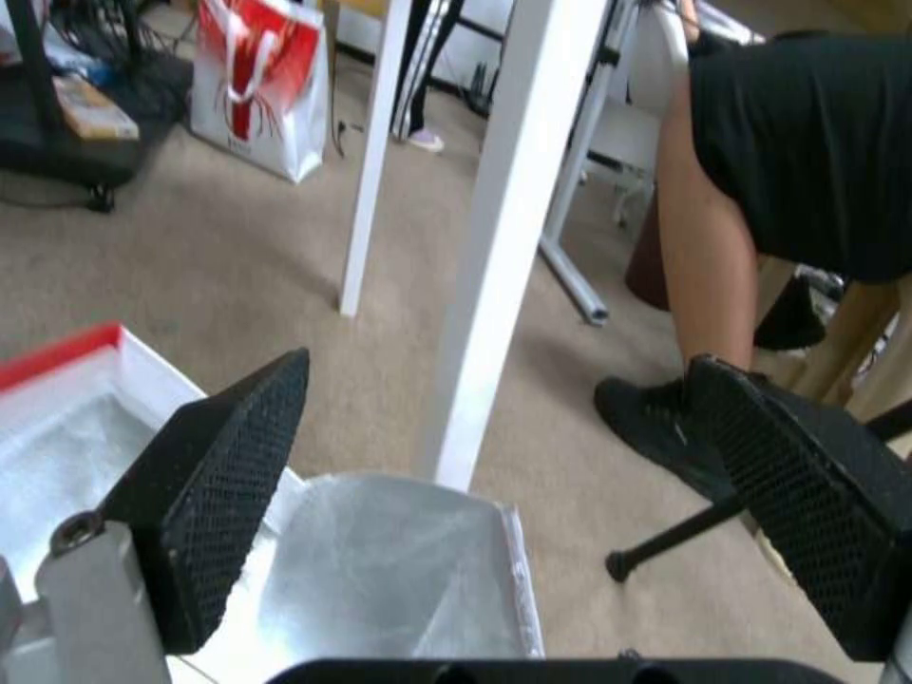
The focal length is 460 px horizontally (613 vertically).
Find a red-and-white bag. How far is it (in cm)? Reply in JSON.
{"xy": [261, 69], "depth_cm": 107.5}
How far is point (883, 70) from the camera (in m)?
0.570
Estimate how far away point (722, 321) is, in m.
0.721
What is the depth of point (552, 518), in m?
0.664
